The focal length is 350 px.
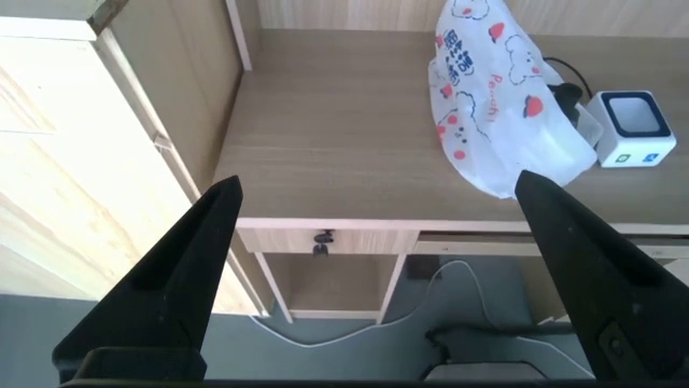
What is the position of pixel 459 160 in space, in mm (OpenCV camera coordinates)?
(169, -56, 510)

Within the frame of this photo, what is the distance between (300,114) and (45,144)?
35.4cm

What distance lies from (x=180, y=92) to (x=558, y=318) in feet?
3.535

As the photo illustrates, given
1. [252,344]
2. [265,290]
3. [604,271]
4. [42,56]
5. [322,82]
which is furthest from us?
[252,344]

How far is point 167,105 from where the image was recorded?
1.439 feet

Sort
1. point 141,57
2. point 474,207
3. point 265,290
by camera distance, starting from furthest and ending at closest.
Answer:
point 265,290 > point 474,207 > point 141,57

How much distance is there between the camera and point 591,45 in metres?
0.750

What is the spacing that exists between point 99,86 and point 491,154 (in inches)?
18.84

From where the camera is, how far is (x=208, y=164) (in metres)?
0.564

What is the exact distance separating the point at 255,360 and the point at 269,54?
0.848 metres

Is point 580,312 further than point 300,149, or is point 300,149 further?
point 300,149

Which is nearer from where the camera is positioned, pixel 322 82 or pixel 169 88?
pixel 169 88

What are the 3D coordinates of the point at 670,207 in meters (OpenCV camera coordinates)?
(0.495, 0.012, 0.529)

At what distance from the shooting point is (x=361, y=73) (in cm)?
67.5

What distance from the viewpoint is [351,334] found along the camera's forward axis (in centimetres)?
108.9

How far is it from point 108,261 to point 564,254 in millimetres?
854

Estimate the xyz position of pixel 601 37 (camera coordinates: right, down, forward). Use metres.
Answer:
(0.567, -0.354, 0.766)

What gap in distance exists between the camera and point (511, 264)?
122.8 cm

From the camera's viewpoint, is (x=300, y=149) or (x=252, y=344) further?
(x=252, y=344)

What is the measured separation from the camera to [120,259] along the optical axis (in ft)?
2.380

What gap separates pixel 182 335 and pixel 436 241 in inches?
20.93

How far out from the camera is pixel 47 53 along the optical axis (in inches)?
13.07

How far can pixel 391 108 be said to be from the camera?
2.040 ft
